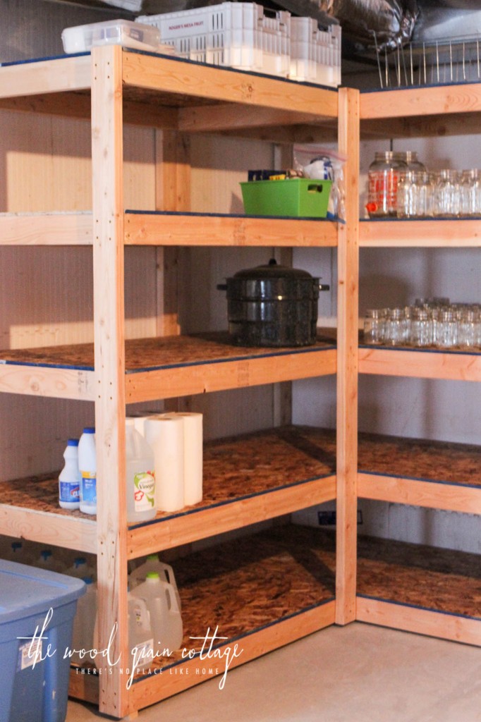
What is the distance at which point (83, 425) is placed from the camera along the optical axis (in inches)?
166

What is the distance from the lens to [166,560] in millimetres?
4727

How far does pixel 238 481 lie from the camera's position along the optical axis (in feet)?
13.2

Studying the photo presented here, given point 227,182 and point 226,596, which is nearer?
point 226,596

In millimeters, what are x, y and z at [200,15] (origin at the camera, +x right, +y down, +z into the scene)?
(-146, -1267, 3732)

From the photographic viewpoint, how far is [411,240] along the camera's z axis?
13.2ft

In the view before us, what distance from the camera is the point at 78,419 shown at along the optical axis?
422 cm

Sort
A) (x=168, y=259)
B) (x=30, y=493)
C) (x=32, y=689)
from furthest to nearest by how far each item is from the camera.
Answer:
(x=168, y=259)
(x=30, y=493)
(x=32, y=689)

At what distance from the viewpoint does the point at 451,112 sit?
3.96m

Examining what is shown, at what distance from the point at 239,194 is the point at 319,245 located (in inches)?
47.5

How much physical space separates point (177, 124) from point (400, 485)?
1.84 metres

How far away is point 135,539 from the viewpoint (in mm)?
3283

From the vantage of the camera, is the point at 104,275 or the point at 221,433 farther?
the point at 221,433

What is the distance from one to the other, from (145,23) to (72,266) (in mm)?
991

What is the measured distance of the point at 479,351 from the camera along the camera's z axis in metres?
3.97

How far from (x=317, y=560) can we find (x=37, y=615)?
1.99 metres

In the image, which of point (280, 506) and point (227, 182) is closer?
point (280, 506)

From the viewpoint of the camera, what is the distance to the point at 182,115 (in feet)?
14.7

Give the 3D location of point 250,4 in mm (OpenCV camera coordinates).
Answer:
(37, -1296, 3697)

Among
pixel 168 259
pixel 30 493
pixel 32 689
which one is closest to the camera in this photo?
pixel 32 689

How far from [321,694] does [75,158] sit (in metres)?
2.28

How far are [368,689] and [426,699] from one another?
205 millimetres

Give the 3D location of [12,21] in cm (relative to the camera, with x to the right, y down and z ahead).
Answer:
(-86, -127, 382)
